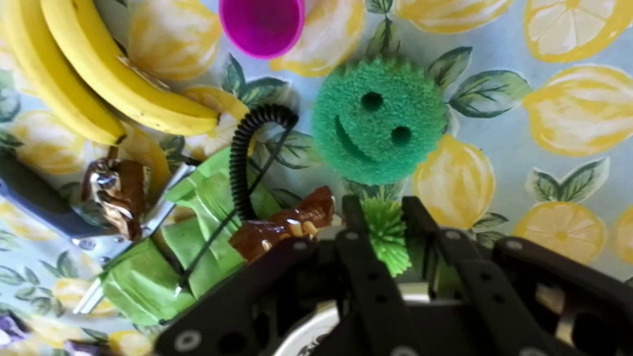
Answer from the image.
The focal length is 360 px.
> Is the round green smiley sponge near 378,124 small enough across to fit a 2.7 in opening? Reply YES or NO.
NO.
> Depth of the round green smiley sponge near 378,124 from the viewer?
266 mm.
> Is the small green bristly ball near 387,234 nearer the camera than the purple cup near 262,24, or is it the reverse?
The small green bristly ball.
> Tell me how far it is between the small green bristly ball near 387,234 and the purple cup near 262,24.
190 mm.
